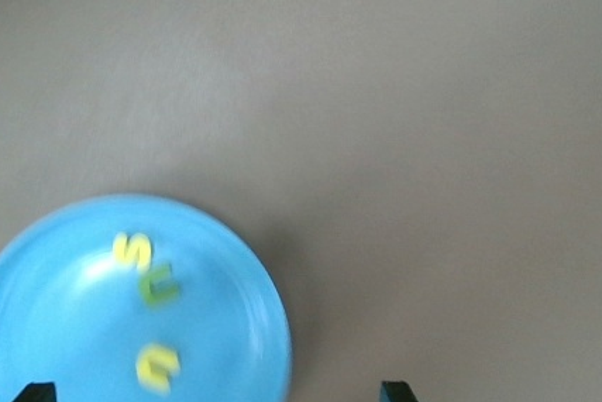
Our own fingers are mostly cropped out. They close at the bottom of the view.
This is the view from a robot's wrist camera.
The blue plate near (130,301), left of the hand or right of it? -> I'd say left.
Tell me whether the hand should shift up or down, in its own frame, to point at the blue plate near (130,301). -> Go down.
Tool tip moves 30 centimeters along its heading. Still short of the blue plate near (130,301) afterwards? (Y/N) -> N.
